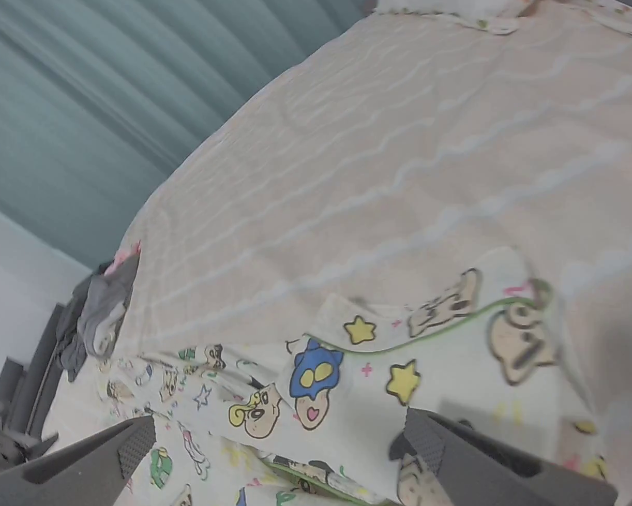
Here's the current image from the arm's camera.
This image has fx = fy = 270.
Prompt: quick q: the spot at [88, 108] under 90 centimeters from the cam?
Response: nope

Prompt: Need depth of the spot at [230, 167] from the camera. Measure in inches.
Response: 24.8

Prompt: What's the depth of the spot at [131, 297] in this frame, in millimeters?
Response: 578

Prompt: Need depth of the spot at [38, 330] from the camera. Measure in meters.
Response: 1.487

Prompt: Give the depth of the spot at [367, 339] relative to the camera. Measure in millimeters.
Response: 170

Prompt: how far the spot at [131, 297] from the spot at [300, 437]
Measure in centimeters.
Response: 63.9

